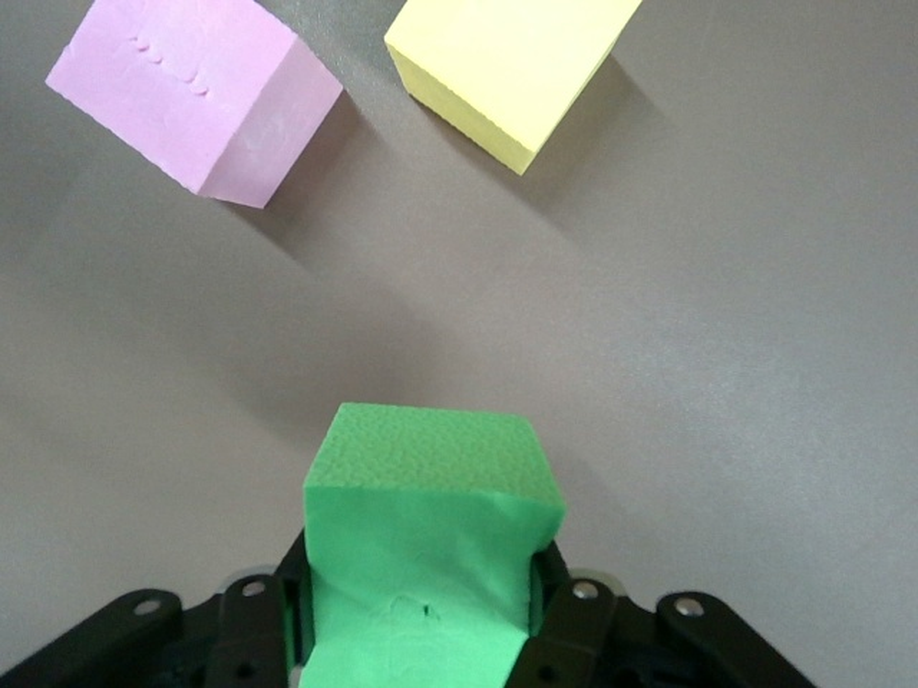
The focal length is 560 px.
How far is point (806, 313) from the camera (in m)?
0.24
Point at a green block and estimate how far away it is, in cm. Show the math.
Pixel: (432, 505)
Endpoints: (307, 545), (537, 550)
Size in pixels = sqrt((537 - 307)**2 + (550 - 545)**2) = 230 px
Actual size ~ 5.2 cm
Depth = focal length * actual size / size in pixels = 560 * 5.2 / 230 = 12.7 cm
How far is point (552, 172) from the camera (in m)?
0.24
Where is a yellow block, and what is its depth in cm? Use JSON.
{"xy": [498, 68], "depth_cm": 17.6}
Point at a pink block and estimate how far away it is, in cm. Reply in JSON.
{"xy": [205, 85], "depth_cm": 18.1}
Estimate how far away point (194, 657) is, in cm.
10.4
